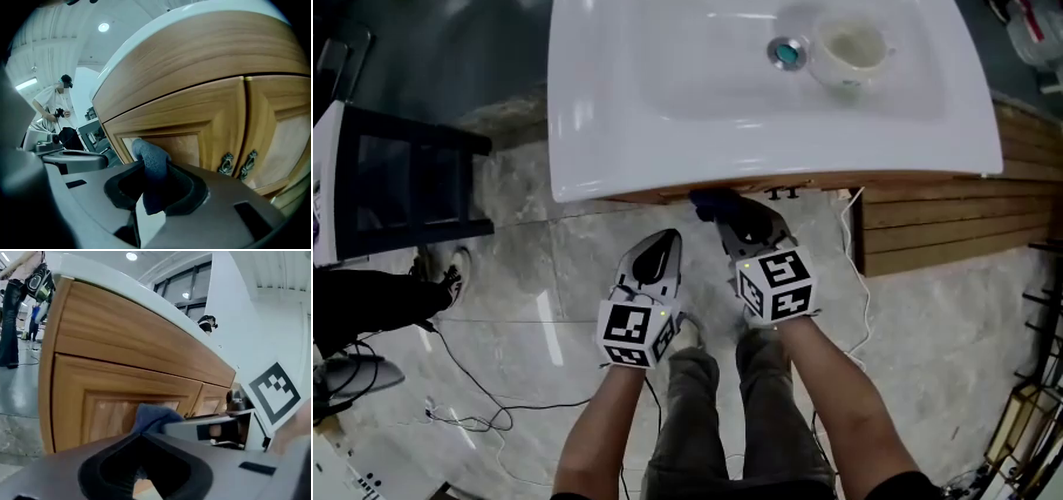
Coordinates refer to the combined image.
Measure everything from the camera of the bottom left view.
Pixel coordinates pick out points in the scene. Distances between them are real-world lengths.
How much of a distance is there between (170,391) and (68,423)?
16.0 centimetres

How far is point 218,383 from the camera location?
32.7 centimetres

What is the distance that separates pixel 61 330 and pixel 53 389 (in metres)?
0.06

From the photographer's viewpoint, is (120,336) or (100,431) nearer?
(120,336)

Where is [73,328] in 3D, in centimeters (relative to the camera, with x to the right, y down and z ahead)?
(-7.3, -4.4, 8.0)

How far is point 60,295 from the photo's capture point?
6.3 cm

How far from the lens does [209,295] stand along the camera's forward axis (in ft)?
8.55

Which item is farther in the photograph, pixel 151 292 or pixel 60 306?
pixel 151 292

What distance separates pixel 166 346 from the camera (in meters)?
0.15

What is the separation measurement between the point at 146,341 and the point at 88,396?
0.09m

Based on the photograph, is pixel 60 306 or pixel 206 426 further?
pixel 206 426

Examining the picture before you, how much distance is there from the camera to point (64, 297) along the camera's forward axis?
0.216ft

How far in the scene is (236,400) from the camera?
145mm

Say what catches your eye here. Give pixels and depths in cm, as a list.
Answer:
- cabinet [114, 389]: 12.6 cm
- cloth [153, 414]: 15.5 cm

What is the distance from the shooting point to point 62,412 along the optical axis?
9.1 centimetres

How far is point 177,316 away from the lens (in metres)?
0.15

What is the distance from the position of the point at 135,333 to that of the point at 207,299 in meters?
3.59

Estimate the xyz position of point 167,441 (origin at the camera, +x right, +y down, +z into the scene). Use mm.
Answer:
(12, 56, 85)
